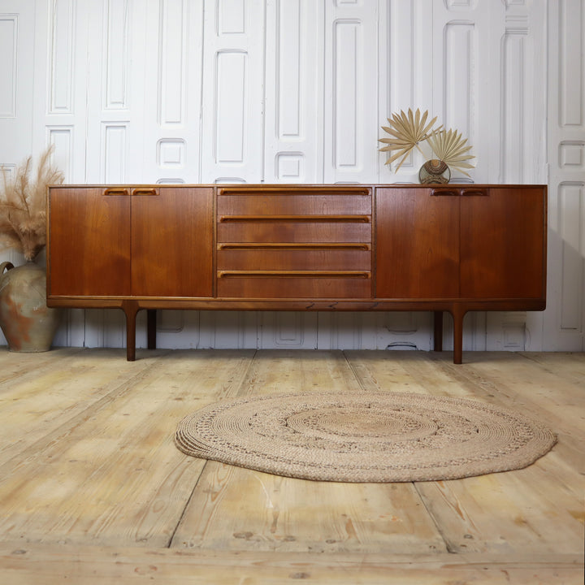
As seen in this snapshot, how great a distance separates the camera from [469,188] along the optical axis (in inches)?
102

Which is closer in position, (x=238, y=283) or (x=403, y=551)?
(x=403, y=551)

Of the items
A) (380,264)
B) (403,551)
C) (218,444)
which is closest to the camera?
(403,551)

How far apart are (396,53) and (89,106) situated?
1669mm

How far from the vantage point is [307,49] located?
10.0 ft

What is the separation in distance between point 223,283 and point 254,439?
1318 millimetres

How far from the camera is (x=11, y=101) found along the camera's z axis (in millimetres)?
3141

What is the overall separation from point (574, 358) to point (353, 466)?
2.07m

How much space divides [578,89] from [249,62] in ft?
5.75

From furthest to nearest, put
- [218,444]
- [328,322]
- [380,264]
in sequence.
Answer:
[328,322] > [380,264] > [218,444]

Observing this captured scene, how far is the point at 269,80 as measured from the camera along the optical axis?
3.07 meters

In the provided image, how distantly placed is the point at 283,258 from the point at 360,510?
1.72 m

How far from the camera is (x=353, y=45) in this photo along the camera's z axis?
3059mm

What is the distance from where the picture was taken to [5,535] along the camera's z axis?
35.7 inches

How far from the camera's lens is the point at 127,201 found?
8.67ft

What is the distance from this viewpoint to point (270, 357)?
2.83 metres

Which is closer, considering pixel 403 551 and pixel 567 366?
pixel 403 551

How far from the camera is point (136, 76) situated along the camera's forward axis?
3.11 m

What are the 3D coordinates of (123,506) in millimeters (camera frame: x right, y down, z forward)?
(-302, 381, 1029)

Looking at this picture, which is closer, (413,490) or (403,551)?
(403,551)

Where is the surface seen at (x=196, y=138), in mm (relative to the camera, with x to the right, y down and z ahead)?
(-514, -822, 3086)

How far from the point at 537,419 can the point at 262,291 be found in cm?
135

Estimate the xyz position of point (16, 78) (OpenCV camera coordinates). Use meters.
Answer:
(-1.50, -1.16, 3.14)
